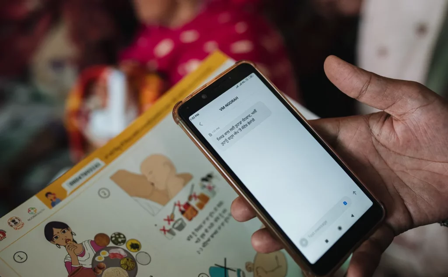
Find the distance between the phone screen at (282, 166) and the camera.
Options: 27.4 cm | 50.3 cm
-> 27.4 cm
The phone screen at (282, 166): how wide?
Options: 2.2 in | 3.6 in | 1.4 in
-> 2.2 in
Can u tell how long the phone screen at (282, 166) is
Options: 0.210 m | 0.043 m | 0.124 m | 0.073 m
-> 0.124 m
